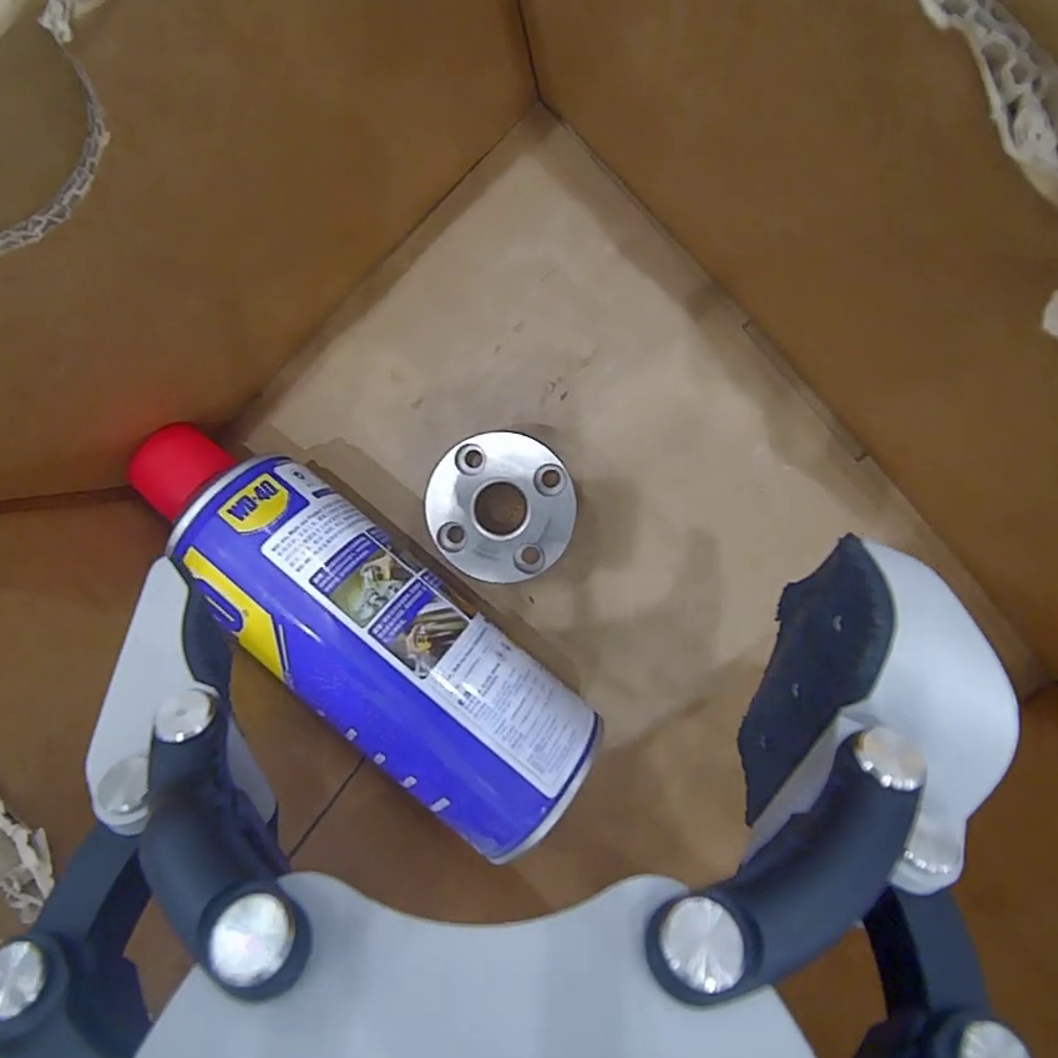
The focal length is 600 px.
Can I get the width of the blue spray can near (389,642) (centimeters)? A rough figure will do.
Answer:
Approximately 6 cm.
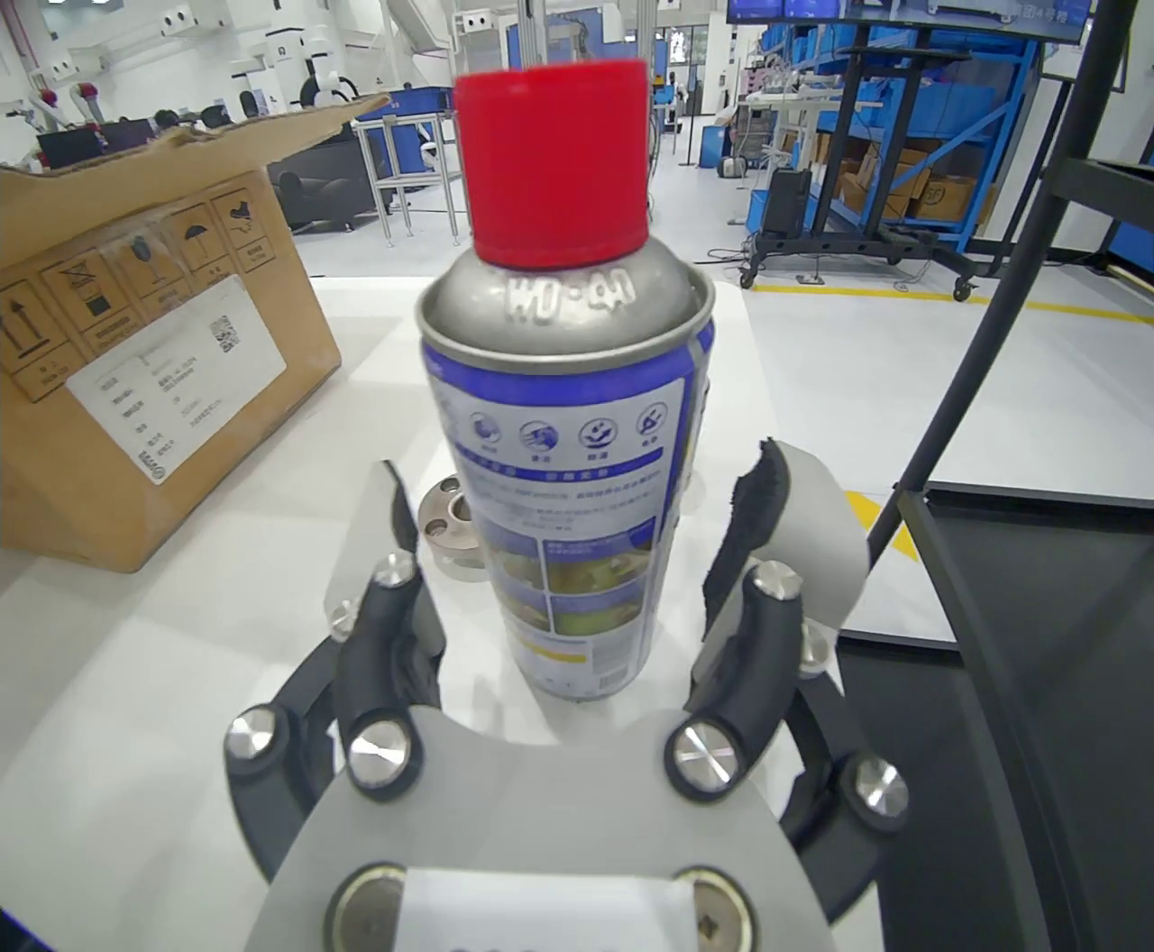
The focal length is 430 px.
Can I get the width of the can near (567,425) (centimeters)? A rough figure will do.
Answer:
Approximately 5 cm.
